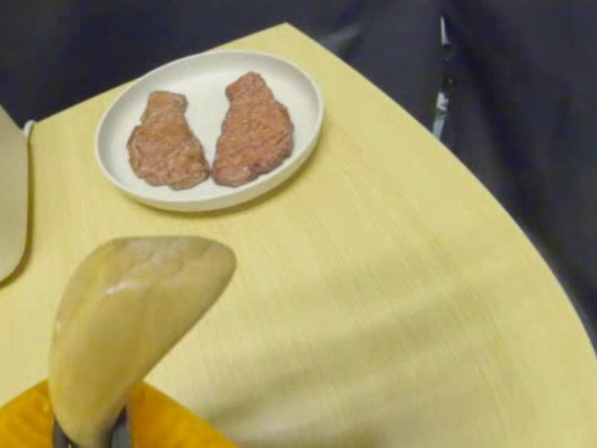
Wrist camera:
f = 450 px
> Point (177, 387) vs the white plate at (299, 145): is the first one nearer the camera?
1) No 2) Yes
2
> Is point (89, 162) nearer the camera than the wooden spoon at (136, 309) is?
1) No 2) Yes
1
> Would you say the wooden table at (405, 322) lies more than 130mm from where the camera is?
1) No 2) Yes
2
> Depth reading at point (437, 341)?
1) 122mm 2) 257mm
2
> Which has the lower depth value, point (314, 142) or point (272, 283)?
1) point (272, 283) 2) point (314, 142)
1
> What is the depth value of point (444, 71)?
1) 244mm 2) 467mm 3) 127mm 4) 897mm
4
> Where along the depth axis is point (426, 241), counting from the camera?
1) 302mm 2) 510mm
1
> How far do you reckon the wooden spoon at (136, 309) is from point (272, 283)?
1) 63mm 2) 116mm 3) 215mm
3
